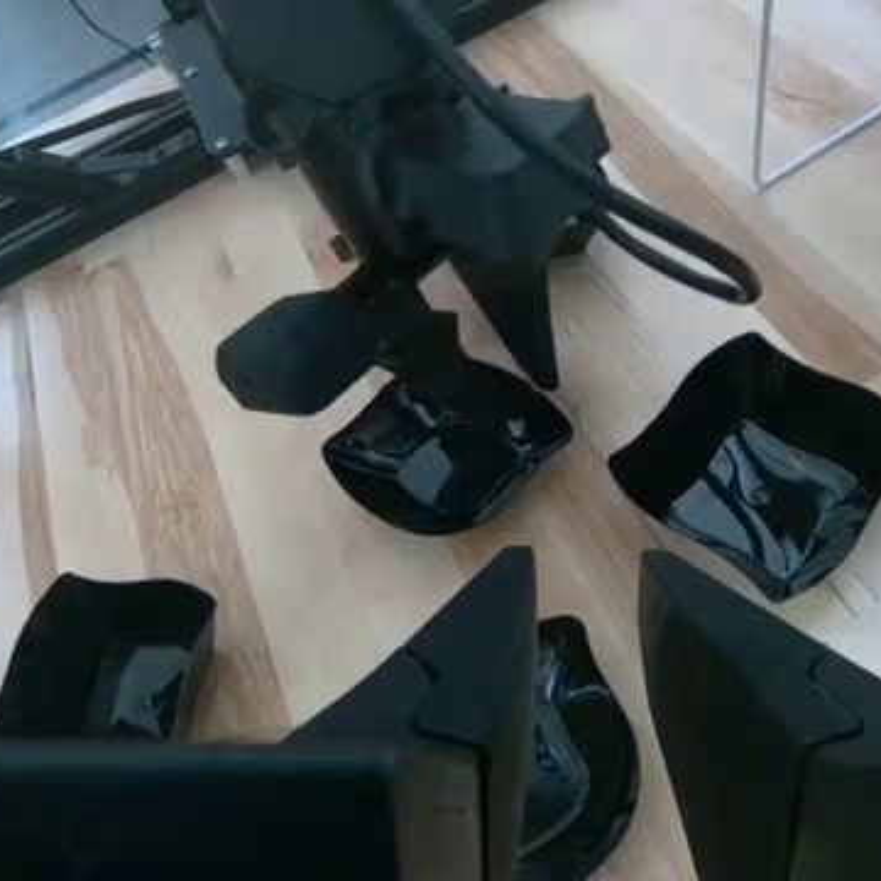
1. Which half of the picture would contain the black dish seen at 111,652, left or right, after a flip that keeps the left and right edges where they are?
left
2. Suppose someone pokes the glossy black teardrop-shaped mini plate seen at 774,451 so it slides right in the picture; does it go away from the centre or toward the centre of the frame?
away from the centre
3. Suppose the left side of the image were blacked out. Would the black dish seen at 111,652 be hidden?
yes
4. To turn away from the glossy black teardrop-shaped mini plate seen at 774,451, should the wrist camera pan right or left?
left
